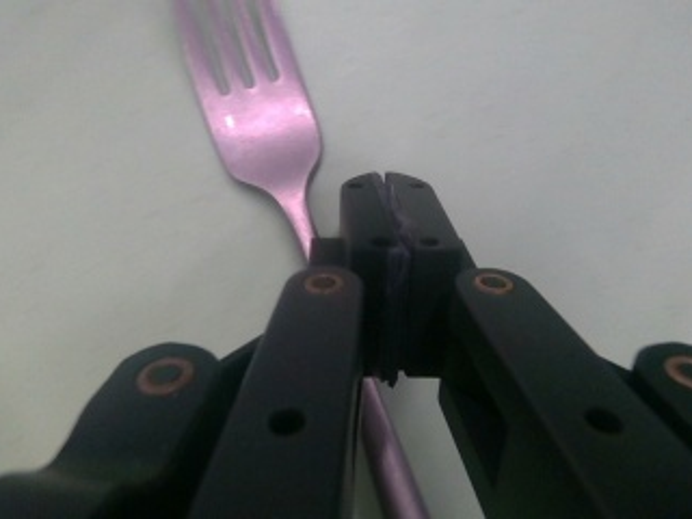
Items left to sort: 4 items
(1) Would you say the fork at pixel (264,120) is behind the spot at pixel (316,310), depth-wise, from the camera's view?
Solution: yep
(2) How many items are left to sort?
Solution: There are 4 items left to sort.
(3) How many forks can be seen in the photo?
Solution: There is one fork.
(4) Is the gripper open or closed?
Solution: The gripper is closed.
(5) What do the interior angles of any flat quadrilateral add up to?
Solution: They add up to 360 degrees.
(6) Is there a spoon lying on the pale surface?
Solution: No, there isn't.
